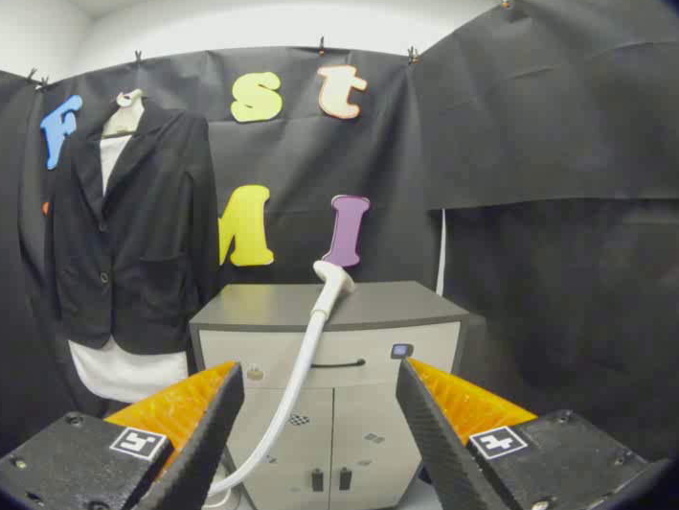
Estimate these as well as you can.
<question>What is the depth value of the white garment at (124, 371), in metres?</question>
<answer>0.535m.</answer>
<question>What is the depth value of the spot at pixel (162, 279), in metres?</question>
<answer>0.567m.</answer>
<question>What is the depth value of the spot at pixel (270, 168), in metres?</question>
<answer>1.041m.</answer>
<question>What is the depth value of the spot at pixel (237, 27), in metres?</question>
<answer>0.934m.</answer>
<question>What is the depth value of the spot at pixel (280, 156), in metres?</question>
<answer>1.042m.</answer>
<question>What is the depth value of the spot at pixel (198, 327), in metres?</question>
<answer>0.512m.</answer>
